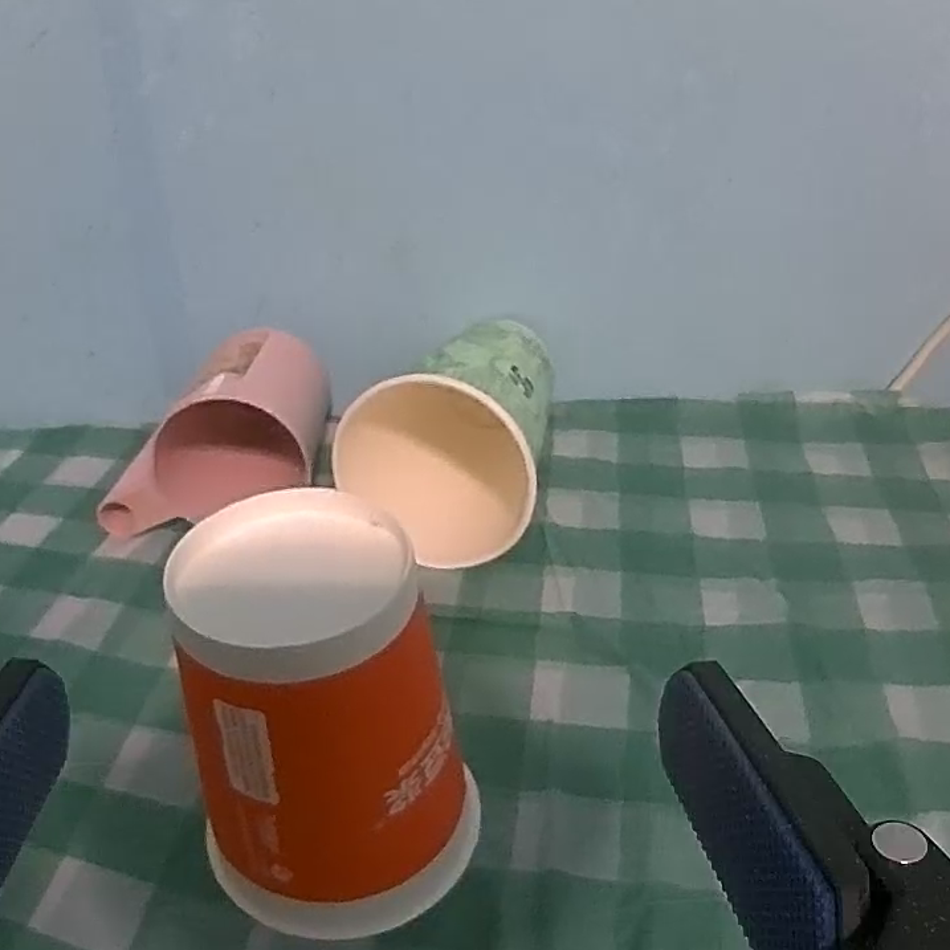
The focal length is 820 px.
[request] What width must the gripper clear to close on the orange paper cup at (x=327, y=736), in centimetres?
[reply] 6.2cm.
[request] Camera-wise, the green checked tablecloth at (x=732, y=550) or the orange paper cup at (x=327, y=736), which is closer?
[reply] The orange paper cup.
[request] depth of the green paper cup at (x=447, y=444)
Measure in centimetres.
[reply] 38.5cm.
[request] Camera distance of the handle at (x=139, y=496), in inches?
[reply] 14.7in.
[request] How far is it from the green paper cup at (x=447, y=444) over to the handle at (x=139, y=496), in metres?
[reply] 0.146m.
